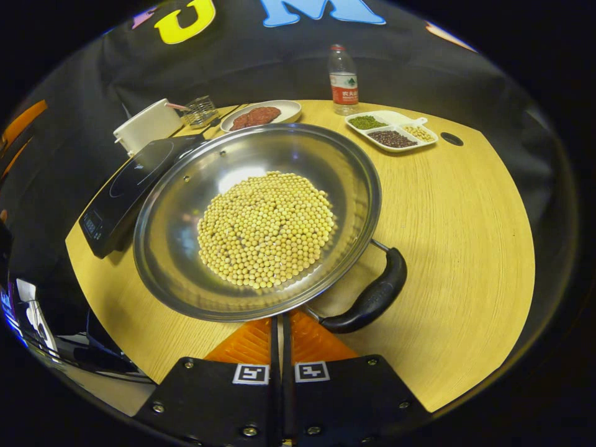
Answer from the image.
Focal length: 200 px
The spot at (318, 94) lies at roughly 46.8 centimeters from the camera.
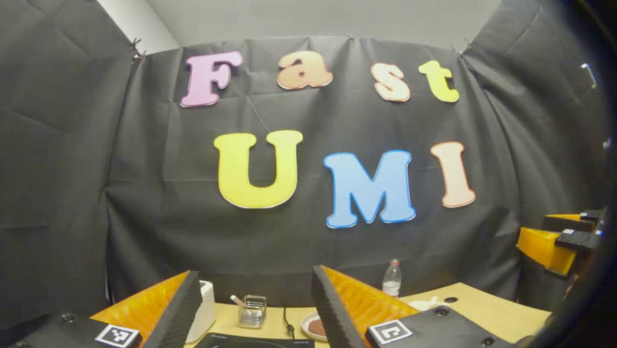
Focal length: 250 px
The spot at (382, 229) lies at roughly 93.1 centimeters from the camera.
